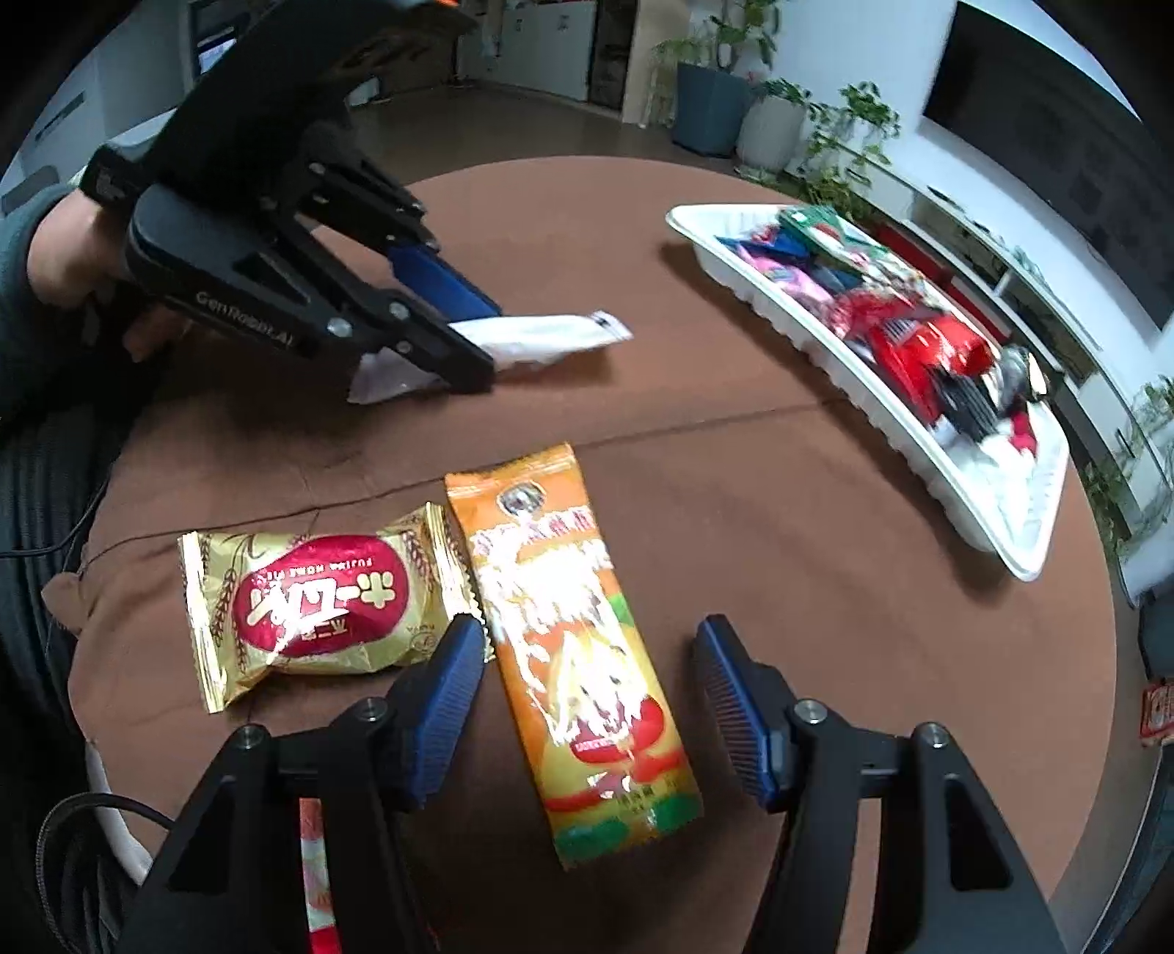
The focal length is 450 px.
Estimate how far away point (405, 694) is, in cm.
7.7
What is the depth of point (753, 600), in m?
0.13
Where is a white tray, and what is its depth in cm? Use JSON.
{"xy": [972, 508], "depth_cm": 12.8}
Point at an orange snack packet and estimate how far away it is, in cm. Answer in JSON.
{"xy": [613, 776], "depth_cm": 9.9}
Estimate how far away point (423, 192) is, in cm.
26.2
